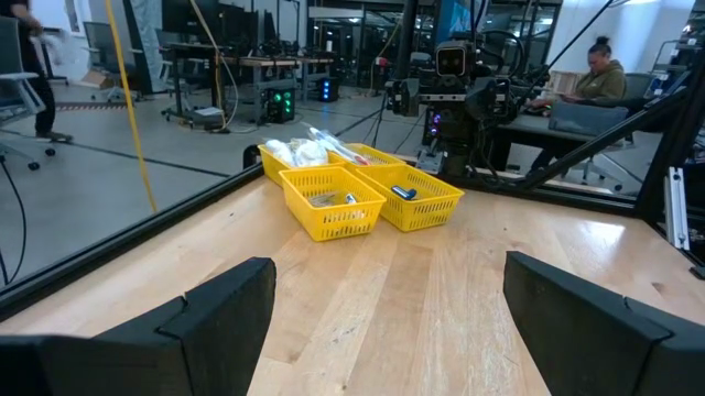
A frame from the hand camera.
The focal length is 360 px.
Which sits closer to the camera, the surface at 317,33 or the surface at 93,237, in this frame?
the surface at 93,237
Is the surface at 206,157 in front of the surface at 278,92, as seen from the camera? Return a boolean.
true
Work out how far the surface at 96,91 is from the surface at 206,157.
282 centimetres
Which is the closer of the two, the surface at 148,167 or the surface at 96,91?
the surface at 148,167
